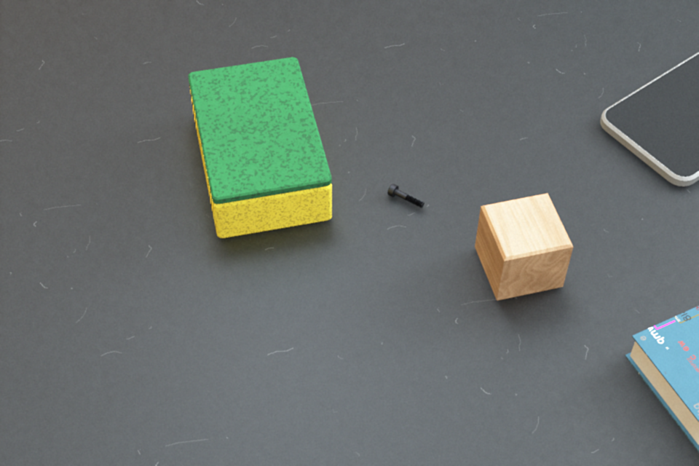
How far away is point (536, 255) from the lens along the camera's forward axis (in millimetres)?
614

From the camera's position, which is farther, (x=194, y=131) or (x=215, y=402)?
(x=194, y=131)

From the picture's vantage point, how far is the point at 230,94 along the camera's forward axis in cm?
68.8

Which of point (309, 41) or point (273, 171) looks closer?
point (273, 171)

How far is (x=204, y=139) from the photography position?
66.5 centimetres

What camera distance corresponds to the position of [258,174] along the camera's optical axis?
2.126 feet

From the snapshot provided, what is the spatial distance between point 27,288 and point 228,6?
26.4cm

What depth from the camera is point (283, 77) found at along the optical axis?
2.290 feet

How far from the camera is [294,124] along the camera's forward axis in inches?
26.50

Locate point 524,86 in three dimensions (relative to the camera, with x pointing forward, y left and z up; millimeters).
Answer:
(748, -116, 97)

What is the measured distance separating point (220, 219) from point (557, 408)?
0.710 feet

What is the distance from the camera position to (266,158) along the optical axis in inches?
25.82

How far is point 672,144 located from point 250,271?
0.275 metres

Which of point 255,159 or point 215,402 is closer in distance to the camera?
point 215,402

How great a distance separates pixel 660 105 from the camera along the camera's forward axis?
72.6 centimetres

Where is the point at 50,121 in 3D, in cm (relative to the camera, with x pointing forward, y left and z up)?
(72.6, 19.2, 7.2)

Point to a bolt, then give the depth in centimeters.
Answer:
[404, 196], 68.1 centimeters

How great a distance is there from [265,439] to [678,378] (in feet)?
0.707
